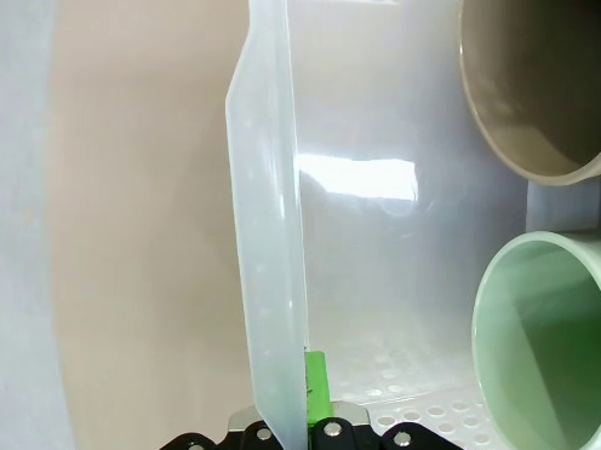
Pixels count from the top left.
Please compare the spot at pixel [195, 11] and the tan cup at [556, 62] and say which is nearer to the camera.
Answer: the tan cup at [556, 62]
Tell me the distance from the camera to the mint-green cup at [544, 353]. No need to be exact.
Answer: about 16 centimeters
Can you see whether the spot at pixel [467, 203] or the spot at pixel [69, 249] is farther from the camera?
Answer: the spot at pixel [69, 249]
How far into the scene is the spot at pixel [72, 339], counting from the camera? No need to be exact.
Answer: about 24 centimeters
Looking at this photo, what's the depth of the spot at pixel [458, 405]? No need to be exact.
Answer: about 20 centimeters
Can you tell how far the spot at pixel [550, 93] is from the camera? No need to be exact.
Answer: about 15 centimeters
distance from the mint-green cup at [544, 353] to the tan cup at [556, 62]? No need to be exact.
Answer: about 12 centimeters
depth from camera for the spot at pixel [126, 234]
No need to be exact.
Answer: about 22 centimeters
